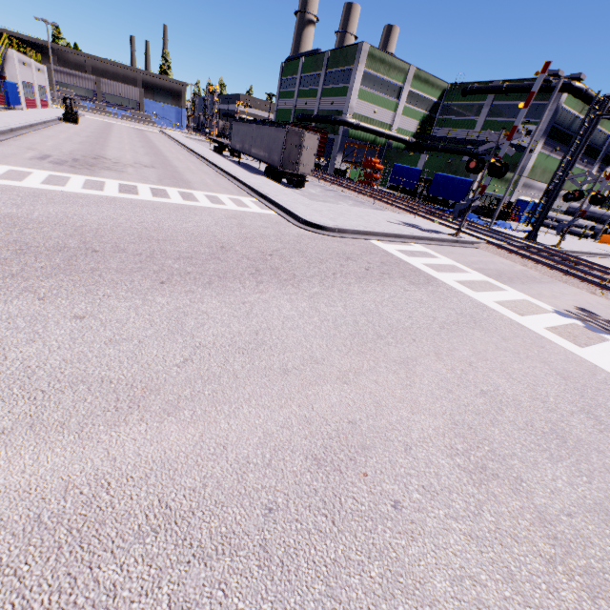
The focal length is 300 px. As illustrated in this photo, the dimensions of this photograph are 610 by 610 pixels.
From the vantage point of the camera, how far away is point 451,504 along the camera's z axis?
2.92m

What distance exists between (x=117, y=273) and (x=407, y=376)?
531 centimetres

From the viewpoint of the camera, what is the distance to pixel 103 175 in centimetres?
1247

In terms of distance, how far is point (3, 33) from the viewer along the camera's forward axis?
60.6 m

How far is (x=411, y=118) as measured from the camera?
44.3 meters

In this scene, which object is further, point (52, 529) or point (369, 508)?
point (369, 508)

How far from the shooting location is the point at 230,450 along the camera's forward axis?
294cm

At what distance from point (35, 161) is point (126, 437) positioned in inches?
581

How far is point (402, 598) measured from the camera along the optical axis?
7.22ft

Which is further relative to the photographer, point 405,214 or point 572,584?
point 405,214

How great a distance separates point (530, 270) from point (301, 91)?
49.8 meters

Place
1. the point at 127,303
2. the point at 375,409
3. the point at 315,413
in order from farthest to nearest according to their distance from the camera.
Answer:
1. the point at 127,303
2. the point at 375,409
3. the point at 315,413

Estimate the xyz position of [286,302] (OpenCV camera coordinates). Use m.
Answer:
(-0.36, -0.05, 5.92)

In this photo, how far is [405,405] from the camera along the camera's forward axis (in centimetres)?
403

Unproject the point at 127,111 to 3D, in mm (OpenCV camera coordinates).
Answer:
(-39121, -42478, 67125)

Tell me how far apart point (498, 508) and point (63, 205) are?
35.9ft

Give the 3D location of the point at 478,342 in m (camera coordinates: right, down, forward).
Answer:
(3.51, 0.76, 6.15)

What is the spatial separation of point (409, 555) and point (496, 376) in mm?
3667

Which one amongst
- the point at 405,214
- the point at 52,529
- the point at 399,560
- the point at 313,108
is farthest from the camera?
the point at 313,108

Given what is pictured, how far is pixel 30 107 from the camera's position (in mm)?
34469

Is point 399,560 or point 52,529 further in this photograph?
point 399,560

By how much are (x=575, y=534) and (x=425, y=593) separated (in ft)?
5.98

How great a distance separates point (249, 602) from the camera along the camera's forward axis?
6.58 ft
